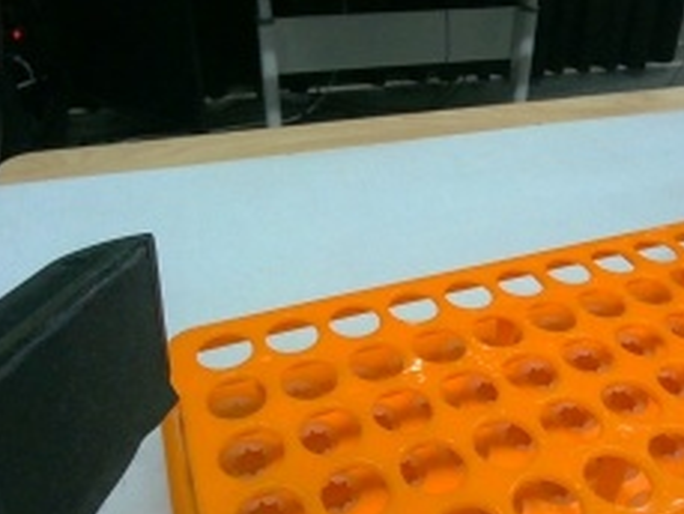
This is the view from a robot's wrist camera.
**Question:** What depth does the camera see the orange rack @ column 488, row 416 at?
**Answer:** roughly 193 mm

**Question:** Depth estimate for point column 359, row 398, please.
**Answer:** roughly 202 mm

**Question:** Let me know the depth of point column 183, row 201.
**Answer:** roughly 411 mm

